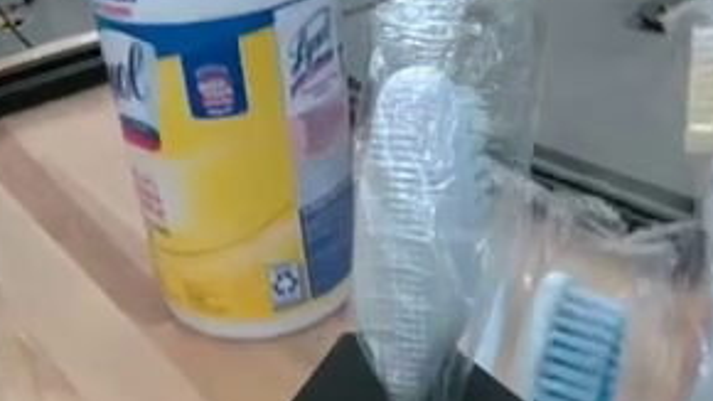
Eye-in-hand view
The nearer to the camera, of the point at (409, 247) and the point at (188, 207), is the point at (409, 247).
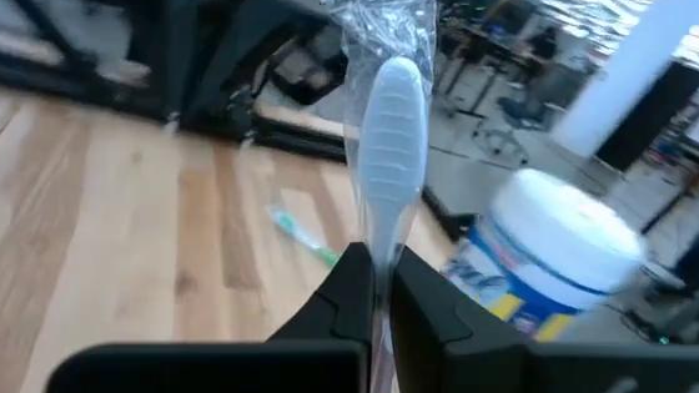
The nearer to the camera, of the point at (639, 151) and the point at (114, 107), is the point at (114, 107).
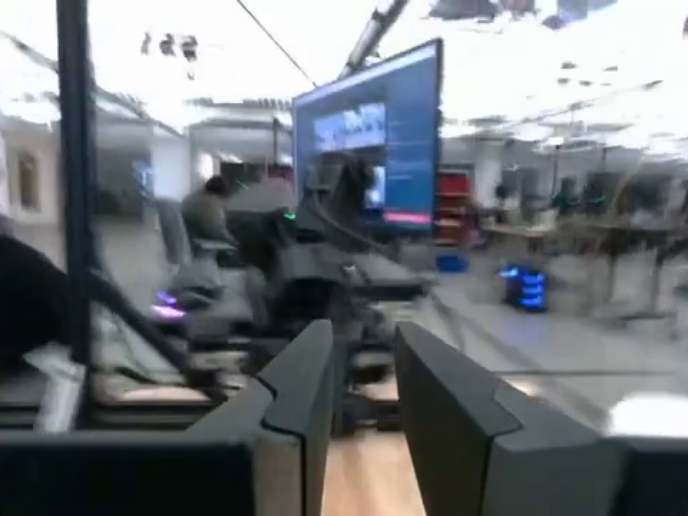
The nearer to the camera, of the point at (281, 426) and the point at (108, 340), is the point at (281, 426).
